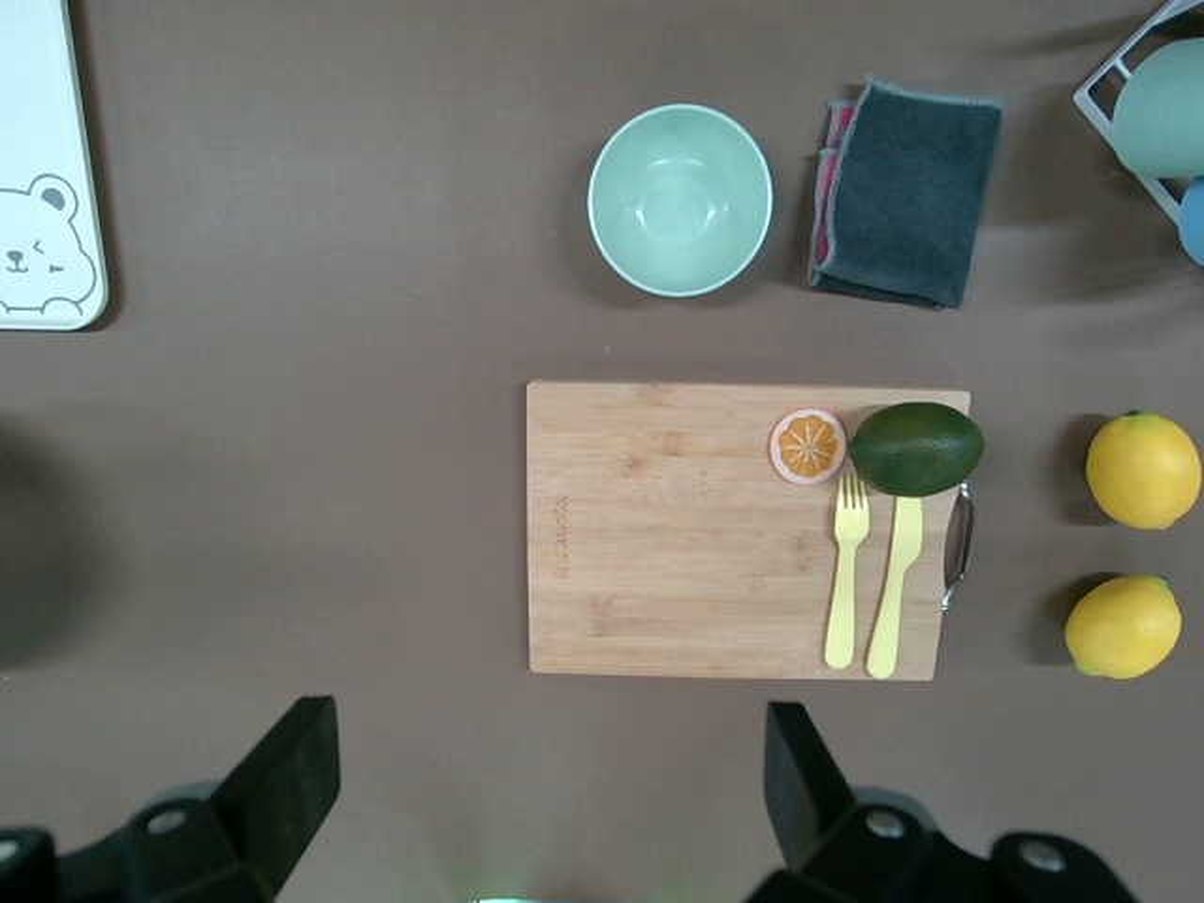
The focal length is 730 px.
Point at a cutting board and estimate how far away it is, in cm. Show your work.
Pixel: (680, 563)
Edges: (743, 676), (748, 386)
Size in pixels = sqrt((748 - 743)**2 + (676 - 386)**2) = 290 px
Actual size ~ 23.6 cm
Depth = focal length * actual size / size in pixels = 730 * 23.6 / 290 = 59.4 cm
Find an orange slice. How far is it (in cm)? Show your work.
Pixel: (809, 443)
Edges: (807, 409), (807, 484)
Size in pixels = 484 - 409 = 75 px
Actual size ~ 5.7 cm
Depth = focal length * actual size / size in pixels = 730 * 5.7 / 75 = 55.5 cm
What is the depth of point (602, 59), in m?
0.503
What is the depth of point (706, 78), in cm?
50.4
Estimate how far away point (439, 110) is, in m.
0.513
